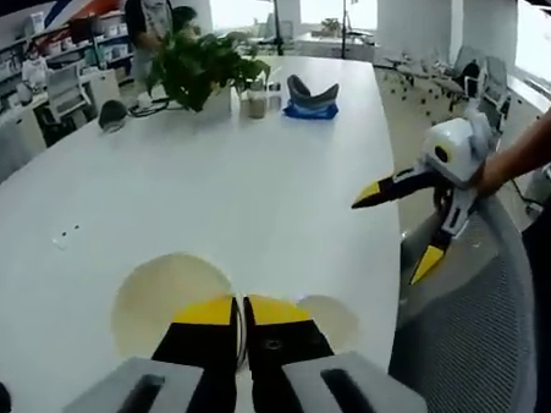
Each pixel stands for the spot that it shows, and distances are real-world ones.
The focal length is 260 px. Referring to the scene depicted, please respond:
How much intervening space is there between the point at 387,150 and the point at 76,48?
566.9 cm

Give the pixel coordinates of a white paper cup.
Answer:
(332, 321)

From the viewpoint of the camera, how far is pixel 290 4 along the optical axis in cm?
421.0

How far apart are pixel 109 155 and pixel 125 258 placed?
1.444 feet

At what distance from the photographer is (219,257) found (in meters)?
0.404

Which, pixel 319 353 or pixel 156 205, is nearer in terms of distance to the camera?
pixel 319 353

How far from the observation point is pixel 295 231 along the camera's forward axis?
444 millimetres

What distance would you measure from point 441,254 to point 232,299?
0.797ft

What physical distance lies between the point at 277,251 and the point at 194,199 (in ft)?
0.695

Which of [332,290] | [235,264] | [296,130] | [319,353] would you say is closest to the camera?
[319,353]

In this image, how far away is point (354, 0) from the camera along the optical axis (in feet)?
6.938

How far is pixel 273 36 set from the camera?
209.2 centimetres

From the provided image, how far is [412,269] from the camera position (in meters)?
0.388

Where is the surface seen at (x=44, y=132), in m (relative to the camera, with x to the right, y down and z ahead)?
(-2.465, -0.723, 1.869)

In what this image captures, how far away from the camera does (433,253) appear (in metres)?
0.245

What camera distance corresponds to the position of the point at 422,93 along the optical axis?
359.0 centimetres

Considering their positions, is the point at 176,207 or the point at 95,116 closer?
the point at 176,207

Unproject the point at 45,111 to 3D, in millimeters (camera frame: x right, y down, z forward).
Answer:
(-2418, -939, 1794)

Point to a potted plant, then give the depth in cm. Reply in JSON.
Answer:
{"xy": [197, 66], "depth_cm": 62.6}
